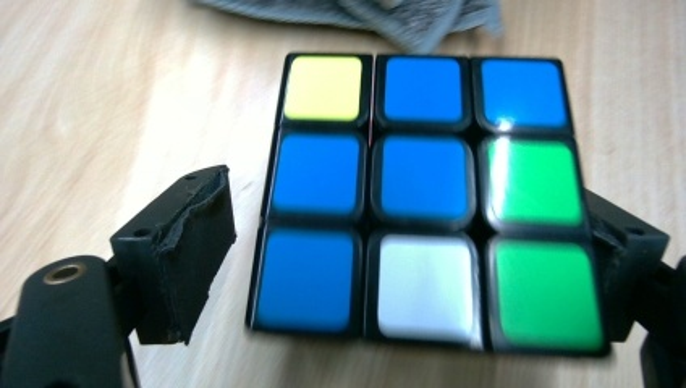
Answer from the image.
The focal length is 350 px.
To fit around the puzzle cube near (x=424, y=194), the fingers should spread 5 cm.
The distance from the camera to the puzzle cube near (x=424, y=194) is 6 cm.
